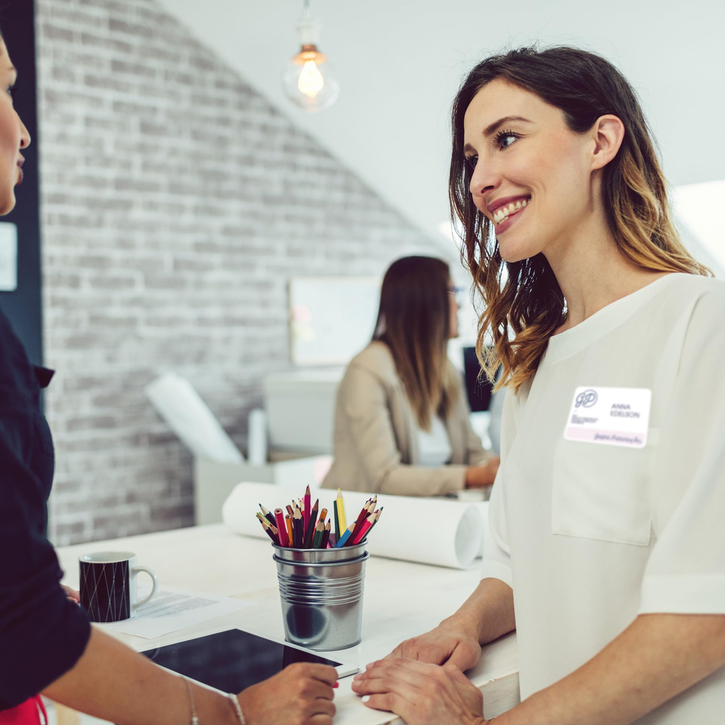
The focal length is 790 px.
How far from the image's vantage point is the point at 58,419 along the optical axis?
12.6ft

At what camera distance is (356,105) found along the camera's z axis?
4.48 m

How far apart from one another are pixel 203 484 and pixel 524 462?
3266 mm

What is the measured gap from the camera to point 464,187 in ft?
4.55

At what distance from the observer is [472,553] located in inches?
60.1

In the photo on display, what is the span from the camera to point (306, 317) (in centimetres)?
480

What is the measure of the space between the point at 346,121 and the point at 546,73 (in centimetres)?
371

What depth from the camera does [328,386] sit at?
13.6 feet

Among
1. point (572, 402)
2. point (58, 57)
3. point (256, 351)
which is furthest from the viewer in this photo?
point (256, 351)

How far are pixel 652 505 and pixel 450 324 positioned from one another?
1.81m

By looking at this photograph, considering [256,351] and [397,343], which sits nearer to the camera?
[397,343]

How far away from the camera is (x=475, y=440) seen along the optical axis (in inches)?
109

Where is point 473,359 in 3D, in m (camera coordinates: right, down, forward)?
(0.58, -0.02, 4.14)

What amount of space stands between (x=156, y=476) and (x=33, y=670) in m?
3.60

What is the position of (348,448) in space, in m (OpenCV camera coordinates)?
(-0.04, 0.28, 2.58)

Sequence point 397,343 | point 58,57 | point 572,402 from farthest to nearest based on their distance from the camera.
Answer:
point 58,57 → point 397,343 → point 572,402

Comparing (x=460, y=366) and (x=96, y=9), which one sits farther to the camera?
(x=460, y=366)

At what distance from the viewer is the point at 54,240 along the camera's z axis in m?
3.86

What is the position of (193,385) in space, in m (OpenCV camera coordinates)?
(-0.92, 0.13, 4.32)

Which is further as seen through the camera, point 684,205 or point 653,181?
point 684,205

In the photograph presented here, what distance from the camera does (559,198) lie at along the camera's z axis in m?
1.08

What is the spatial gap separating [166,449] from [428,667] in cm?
344

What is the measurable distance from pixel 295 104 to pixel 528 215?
1.90 m
